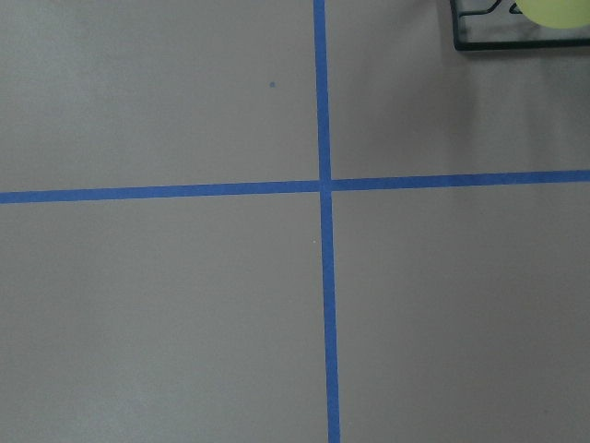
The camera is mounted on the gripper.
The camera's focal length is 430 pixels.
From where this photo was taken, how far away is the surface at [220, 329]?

It's roughly 37.9 cm from the lens.

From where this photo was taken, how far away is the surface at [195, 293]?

It's roughly 38.1 cm from the lens.

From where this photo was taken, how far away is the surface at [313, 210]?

It's roughly 37.7 cm from the lens.

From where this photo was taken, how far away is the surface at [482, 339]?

It's roughly 36.4 cm from the lens.

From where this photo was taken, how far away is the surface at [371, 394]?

It's roughly 36.9 cm from the lens.

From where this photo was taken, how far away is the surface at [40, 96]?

It's roughly 39.5 cm from the lens.

